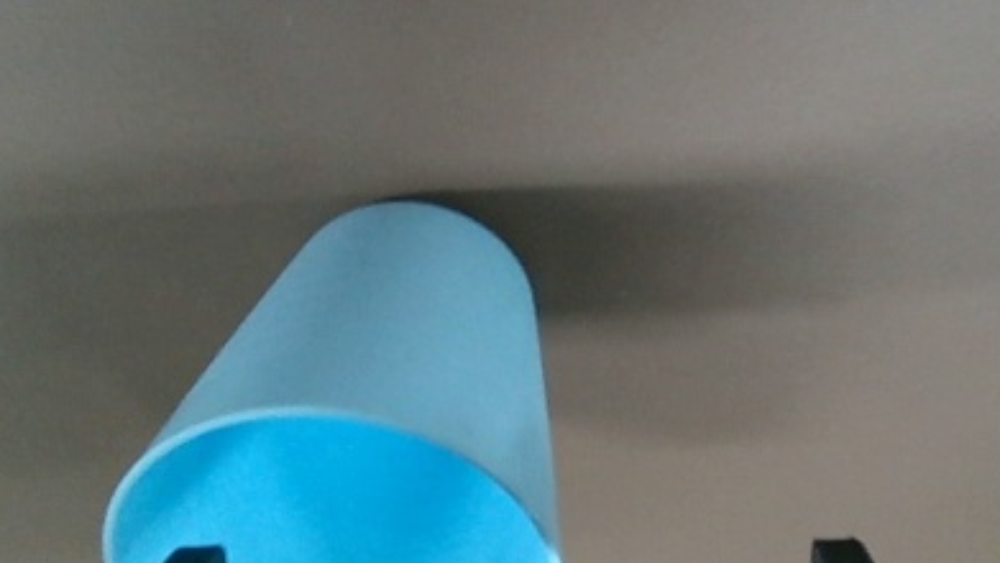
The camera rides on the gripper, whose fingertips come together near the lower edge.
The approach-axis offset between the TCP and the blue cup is 3 inches.
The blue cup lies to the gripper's left.
